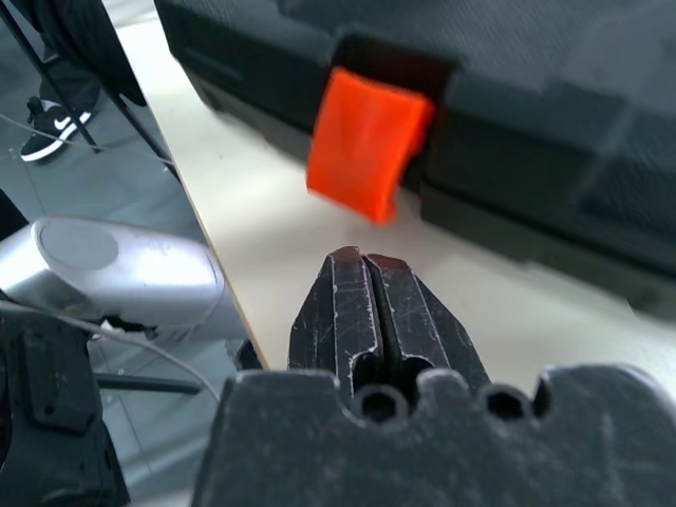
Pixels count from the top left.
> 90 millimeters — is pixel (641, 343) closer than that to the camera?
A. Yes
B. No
B. No
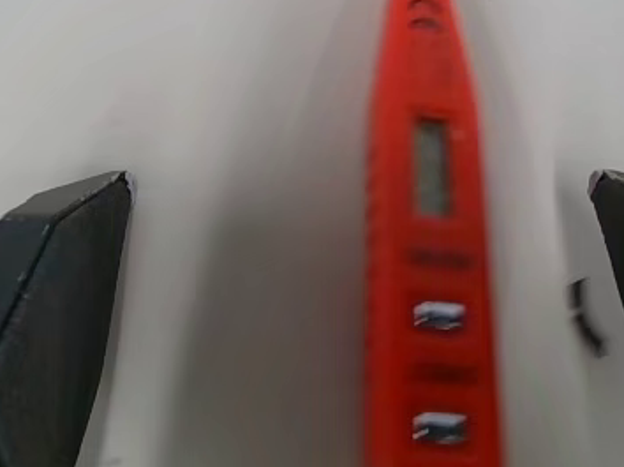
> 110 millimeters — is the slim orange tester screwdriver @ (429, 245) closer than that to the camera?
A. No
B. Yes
B. Yes
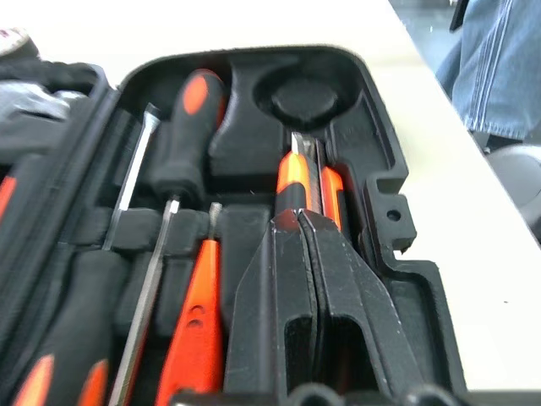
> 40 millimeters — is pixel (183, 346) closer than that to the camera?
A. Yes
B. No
B. No
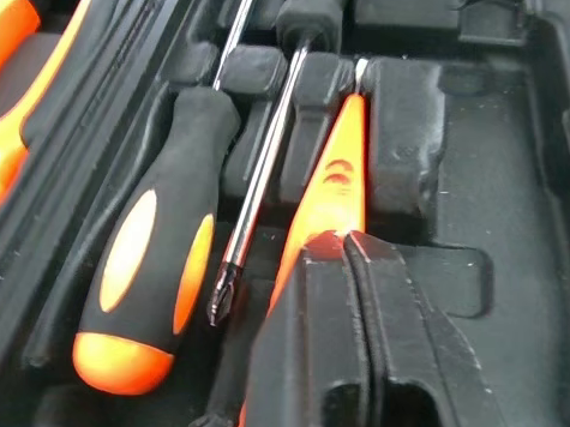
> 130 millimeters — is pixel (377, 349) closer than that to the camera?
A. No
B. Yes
B. Yes
